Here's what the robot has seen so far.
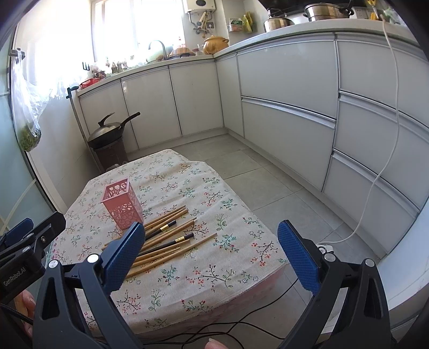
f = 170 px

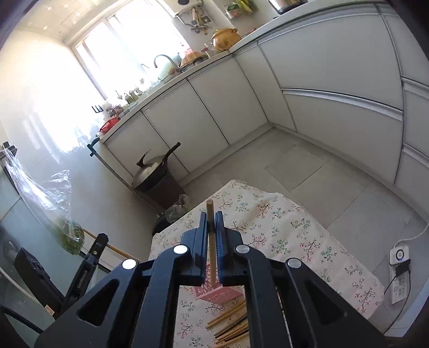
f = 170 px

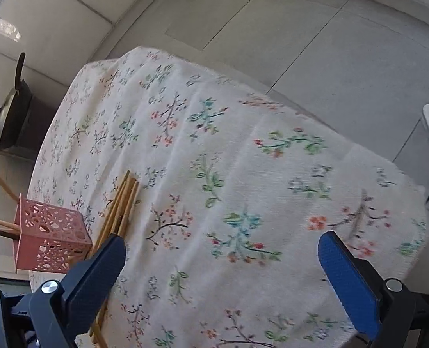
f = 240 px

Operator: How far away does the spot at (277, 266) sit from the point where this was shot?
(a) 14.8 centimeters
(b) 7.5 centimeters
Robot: a
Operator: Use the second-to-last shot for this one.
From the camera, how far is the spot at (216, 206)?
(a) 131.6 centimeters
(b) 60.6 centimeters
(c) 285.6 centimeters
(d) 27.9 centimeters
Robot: b
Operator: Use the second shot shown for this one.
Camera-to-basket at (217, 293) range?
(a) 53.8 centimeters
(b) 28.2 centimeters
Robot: b
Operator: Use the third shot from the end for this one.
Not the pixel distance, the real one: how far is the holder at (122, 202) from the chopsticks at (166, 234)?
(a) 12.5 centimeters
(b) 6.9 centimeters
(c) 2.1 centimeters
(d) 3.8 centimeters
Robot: a
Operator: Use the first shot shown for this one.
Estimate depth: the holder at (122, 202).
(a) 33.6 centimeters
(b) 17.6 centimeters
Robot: a
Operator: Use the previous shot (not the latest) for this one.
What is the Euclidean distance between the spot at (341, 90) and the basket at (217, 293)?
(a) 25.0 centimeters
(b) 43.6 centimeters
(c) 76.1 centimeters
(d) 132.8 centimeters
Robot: c
